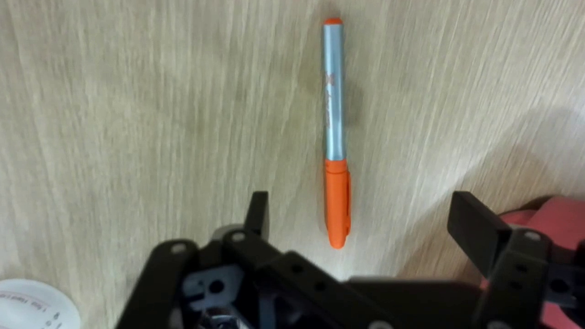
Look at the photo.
In the real scene, the spot at pixel (346, 314) and the spot at pixel (265, 158) are separated by 13.1 centimetres, point to point.
The segment joining the spot at pixel (76, 23) and the spot at pixel (401, 23) has a length of 16.1 centimetres.
Seen from the camera, the spot at pixel (76, 23) lies at a depth of 16.3 centimetres.
Along the camera's viewing axis, the spot at pixel (9, 211) is 20.1 centimetres out.
Between the spot at pixel (9, 211) and the spot at pixel (208, 264), the distance is 16.8 centimetres.
Seen from the camera, the spot at pixel (401, 23) lies at a depth of 17.2 centimetres.
